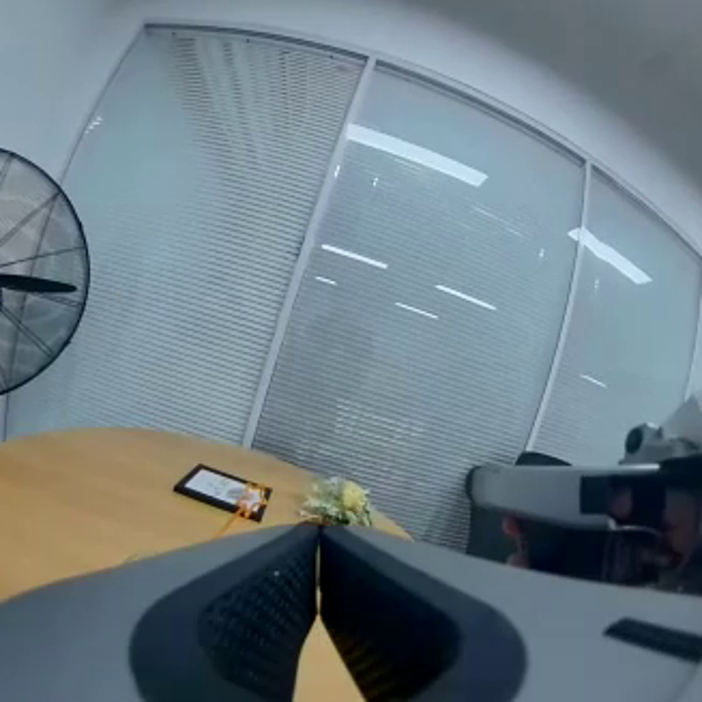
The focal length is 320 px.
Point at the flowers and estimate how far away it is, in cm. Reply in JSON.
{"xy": [338, 503], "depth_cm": 73.1}
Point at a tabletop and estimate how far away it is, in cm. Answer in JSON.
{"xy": [31, 512], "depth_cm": 40.4}
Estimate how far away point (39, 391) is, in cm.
111.6
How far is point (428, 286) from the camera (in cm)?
113.8
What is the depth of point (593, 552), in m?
0.13
